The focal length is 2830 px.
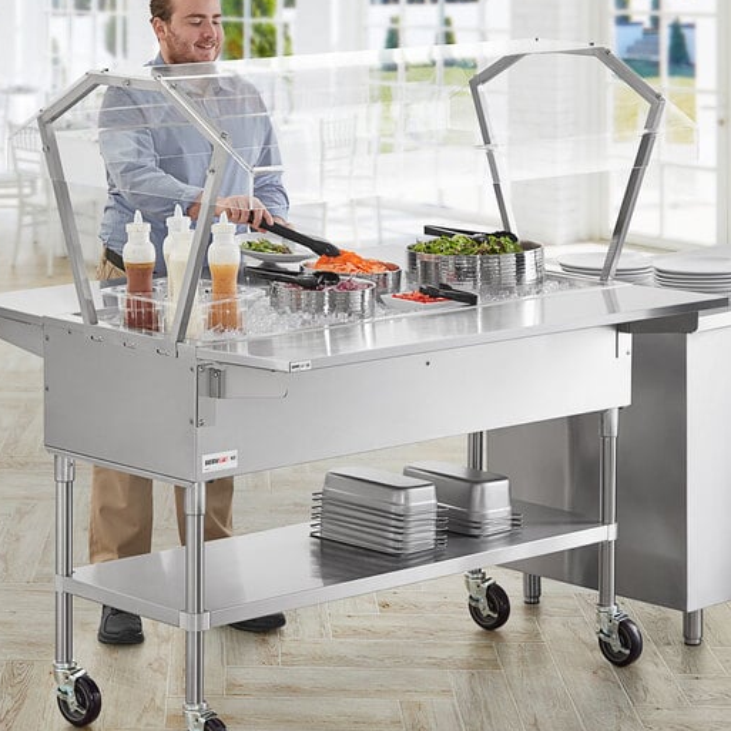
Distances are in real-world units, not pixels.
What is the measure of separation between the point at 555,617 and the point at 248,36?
1327 centimetres

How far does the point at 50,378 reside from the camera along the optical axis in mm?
5940

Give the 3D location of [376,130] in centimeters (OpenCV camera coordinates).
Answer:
(3, -52, 631)

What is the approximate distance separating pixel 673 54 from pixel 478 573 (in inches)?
352

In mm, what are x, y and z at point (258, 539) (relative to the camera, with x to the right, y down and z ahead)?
(-246, 400, 6523)

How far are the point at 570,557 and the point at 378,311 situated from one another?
1258mm

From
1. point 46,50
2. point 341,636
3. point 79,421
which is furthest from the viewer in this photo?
point 46,50

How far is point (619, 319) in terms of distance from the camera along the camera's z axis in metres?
6.17

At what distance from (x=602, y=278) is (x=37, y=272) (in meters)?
9.55

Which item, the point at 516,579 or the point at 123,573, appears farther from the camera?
the point at 516,579

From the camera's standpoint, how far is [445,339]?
18.6ft

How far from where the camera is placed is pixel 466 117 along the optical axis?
6.67 m

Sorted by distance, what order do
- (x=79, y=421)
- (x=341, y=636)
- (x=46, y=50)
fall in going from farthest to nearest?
(x=46, y=50)
(x=341, y=636)
(x=79, y=421)

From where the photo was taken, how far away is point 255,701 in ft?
20.7

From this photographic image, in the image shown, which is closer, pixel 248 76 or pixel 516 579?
pixel 248 76

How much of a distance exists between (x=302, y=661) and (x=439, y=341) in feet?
4.35

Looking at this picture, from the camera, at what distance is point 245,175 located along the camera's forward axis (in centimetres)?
602

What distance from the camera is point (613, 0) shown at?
16311mm

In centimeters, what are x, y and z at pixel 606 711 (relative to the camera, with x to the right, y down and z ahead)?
(53, 76, 623)

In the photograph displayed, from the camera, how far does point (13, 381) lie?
11.5 meters

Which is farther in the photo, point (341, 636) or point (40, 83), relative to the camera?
point (40, 83)

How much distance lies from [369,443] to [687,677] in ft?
3.83

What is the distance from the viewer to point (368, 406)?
5.80 meters
